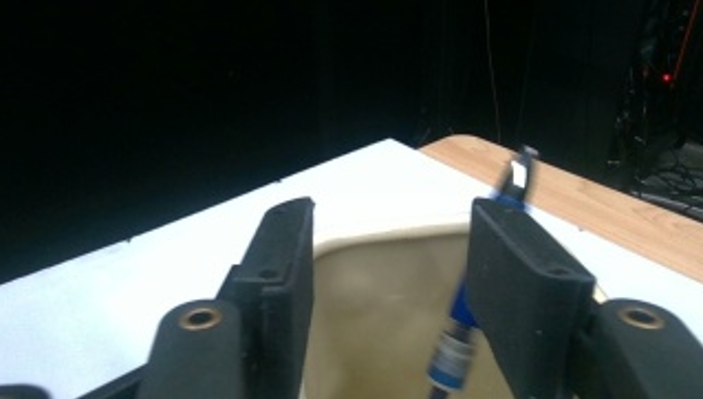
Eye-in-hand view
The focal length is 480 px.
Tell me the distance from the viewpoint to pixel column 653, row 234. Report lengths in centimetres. 35.4 centimetres or so.
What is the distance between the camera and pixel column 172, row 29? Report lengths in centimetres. 92.2 centimetres or so.
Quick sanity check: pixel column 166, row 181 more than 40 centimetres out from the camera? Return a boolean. true
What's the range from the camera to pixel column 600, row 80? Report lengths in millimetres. The depth is 1298 millimetres.
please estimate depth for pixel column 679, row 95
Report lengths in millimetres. Roughly 1713 millimetres from the viewpoint.
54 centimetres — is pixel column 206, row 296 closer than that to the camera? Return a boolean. true
